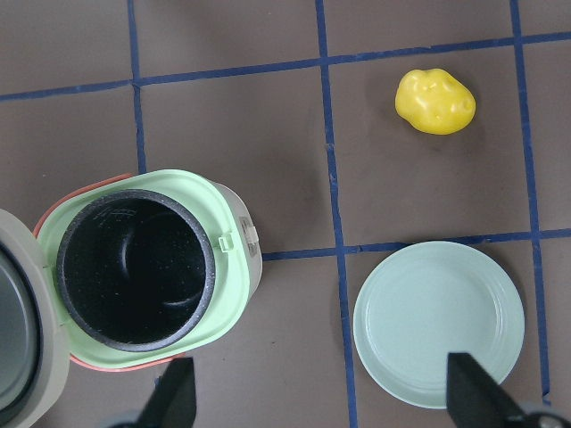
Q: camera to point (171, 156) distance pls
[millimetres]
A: 536
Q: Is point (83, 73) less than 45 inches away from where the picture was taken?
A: yes
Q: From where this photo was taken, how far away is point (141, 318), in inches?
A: 16.8
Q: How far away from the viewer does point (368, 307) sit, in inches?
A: 19.9
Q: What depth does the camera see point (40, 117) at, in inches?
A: 21.5
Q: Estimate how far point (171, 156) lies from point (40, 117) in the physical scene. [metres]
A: 0.187
